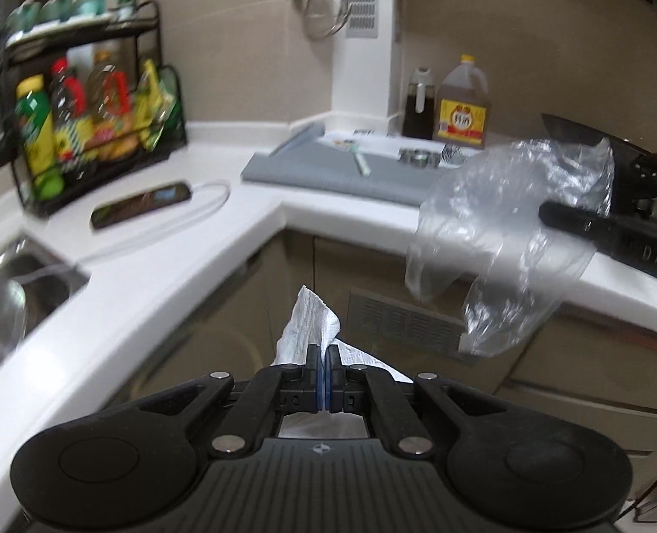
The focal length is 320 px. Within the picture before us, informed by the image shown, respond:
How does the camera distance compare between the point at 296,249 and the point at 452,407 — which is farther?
the point at 296,249

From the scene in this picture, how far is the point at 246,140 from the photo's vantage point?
25.30 inches

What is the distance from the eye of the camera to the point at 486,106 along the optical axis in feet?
2.087

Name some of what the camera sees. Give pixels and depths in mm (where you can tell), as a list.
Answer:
- counter [160, 270]: 294 mm
- tissue [308, 326]

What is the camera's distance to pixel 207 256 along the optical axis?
31.7 centimetres

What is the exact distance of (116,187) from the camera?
0.504 metres

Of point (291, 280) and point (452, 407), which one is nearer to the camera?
point (452, 407)

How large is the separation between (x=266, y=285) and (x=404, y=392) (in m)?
0.389

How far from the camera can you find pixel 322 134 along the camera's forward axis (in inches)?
27.00

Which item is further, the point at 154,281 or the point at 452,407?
the point at 154,281

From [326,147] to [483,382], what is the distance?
52.7 cm

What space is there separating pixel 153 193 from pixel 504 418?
1.680 ft

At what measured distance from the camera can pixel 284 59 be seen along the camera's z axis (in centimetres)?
52.1

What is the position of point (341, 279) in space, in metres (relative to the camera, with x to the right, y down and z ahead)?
(0.020, 0.020, 0.481)

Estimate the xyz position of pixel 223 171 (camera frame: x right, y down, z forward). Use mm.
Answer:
(-186, -171, 531)

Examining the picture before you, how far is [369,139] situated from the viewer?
0.697m

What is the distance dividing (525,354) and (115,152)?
0.839 m

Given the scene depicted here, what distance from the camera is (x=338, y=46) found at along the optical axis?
65.4 cm
